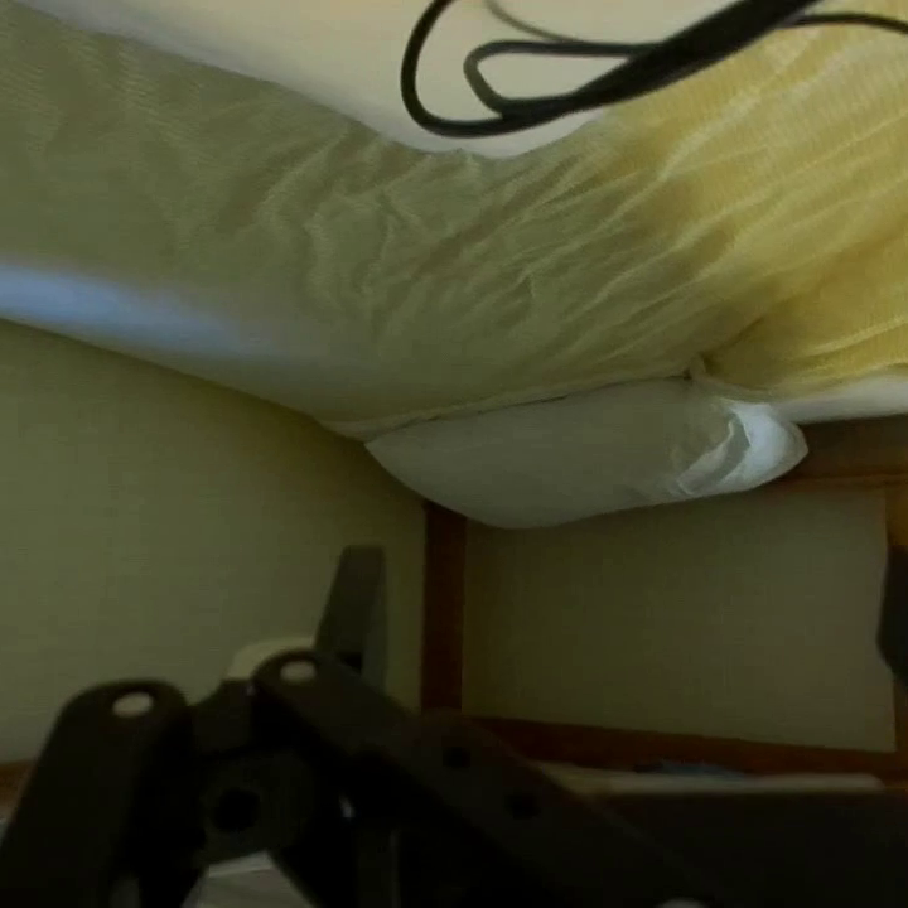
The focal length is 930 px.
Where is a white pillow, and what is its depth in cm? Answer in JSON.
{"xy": [643, 443], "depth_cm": 136.5}
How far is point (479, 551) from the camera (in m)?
1.89
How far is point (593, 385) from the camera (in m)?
1.36
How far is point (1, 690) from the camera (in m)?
1.23
